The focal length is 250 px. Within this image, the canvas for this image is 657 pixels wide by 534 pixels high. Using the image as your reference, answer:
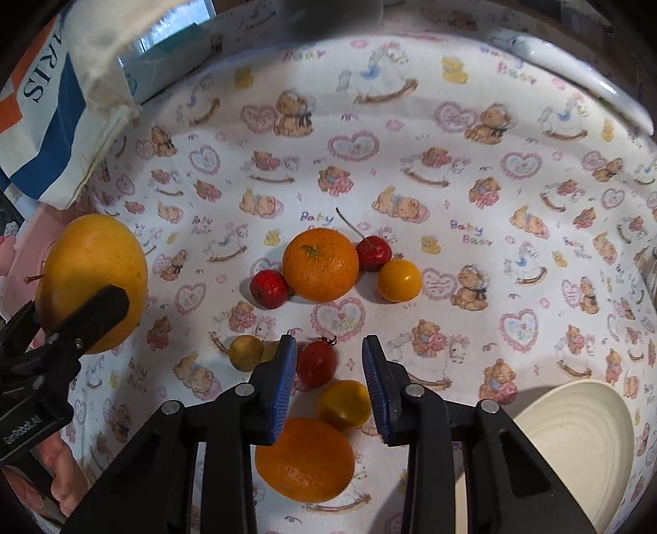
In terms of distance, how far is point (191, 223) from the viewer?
252 mm

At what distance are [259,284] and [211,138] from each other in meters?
0.13

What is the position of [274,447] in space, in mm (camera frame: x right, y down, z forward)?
(-24, 76, 92)

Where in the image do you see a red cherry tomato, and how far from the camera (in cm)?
(316,364), 13.6 cm

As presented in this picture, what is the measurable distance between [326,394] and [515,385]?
0.12 meters

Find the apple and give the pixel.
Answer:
(95, 271)

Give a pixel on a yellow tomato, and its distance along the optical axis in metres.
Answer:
[344, 405], 0.118 metres

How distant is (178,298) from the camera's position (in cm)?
20.0

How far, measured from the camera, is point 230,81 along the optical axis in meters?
0.13

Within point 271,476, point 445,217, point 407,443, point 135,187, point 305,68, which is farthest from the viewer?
point 135,187

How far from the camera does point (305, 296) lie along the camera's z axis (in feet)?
0.53

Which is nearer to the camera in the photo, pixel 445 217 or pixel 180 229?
pixel 445 217

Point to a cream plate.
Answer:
[575, 431]

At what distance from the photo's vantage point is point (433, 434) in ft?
0.18

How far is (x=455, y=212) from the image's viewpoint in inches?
7.72

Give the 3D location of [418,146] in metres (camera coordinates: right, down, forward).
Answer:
(0.063, -0.091, 0.153)

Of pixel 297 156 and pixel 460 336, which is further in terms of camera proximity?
pixel 297 156

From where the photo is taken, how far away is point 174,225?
25.9cm

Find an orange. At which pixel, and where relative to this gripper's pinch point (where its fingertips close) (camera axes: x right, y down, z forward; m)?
(305, 458), offset (-0.011, 0.041, -0.042)

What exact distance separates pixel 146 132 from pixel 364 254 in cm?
22.7

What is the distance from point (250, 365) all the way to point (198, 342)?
6.1 cm

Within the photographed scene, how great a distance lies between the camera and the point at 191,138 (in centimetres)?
16.9
